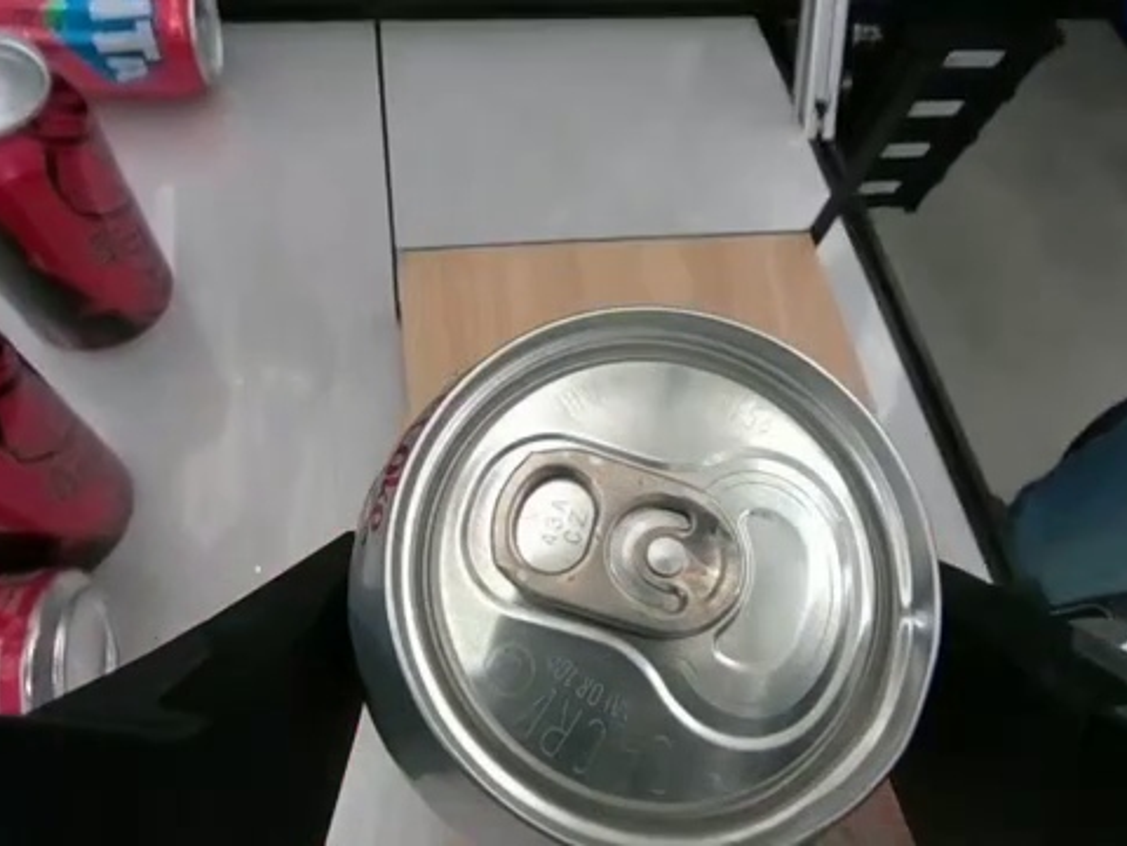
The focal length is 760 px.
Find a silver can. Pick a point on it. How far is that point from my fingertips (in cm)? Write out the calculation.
Where the fingertips would meet: pixel (591, 563), depth ~ 11.0 cm
Silver can: pixel (646, 623), depth ~ 7.8 cm
Ahead = object depth - fingertip depth = 7.8 - 11.0 = -3.2 cm
Right of the fingertips ~ 0.3 cm
Down from the fingertips ~ 0.1 cm
Distance = sqrt(ahead**2 + right**2 + down**2) = sqrt((-3.2)**2 + 0.3**2 + 0.1**2) = 3.2 cm
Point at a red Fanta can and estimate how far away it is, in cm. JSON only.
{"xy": [135, 48], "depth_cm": 36.4}
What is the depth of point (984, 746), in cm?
7.1
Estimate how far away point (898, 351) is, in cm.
38.8
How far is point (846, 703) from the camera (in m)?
0.08
